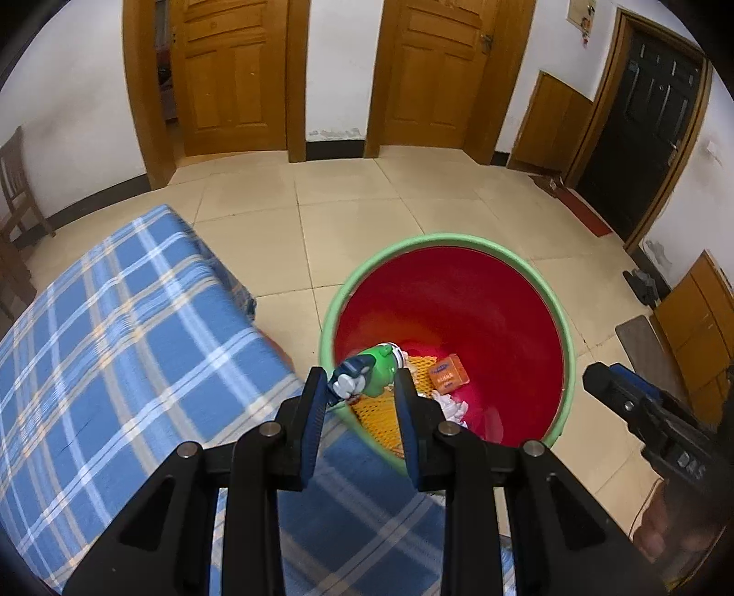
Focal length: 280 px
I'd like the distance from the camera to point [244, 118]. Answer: 137.0 cm.
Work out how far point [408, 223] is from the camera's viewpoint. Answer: 119.1 cm.
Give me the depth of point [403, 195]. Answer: 133.2 cm.
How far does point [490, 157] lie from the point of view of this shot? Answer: 174.8 cm.
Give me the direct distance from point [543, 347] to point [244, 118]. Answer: 188.8 cm.
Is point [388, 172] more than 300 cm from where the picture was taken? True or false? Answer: False.
